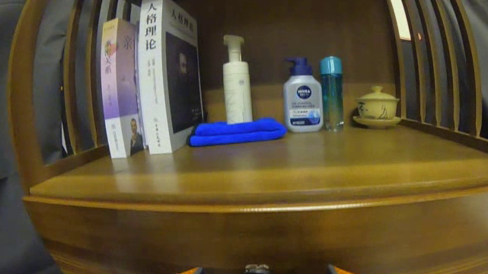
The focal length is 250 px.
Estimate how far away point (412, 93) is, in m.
0.400
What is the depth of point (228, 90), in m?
0.380
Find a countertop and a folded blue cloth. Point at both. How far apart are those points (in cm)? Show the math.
Countertop: pixel (294, 172), depth ≈ 19.7 cm
Folded blue cloth: pixel (237, 132), depth ≈ 33.7 cm
Offset in the image plane ≈ 9.1 cm
Depth offset = 33.7 - 19.7 = 14.0 cm
Total distance = √(offset in the image plane² + depth offset²) = √(9.1² + 14.0²) = 16.7 cm
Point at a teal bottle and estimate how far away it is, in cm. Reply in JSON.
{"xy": [332, 90], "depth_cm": 37.3}
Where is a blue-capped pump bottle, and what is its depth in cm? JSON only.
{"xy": [302, 100], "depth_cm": 36.9}
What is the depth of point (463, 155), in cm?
20.9
